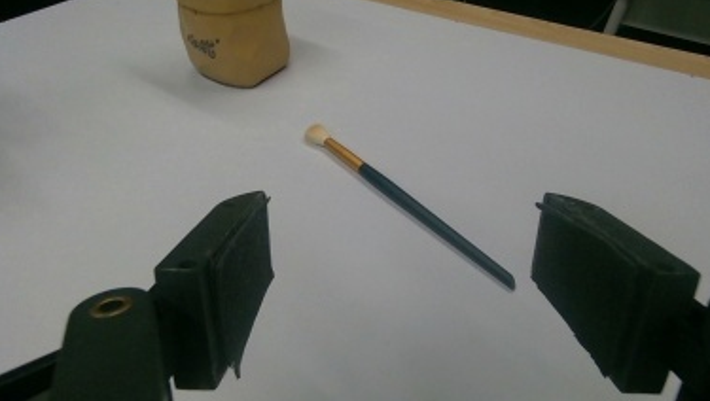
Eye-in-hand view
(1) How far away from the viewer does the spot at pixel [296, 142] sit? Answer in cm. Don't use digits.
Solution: twenty-seven centimetres
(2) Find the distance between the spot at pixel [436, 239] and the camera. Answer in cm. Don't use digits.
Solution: twenty-one centimetres
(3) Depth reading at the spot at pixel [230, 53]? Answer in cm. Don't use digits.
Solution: thirty centimetres
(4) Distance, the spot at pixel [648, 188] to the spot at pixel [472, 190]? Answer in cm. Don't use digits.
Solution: ten centimetres
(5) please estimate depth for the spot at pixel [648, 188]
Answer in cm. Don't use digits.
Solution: twenty-three centimetres
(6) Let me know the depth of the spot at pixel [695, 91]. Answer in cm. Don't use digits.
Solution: twenty-nine centimetres
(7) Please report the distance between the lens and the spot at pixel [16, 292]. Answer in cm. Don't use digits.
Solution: twenty centimetres
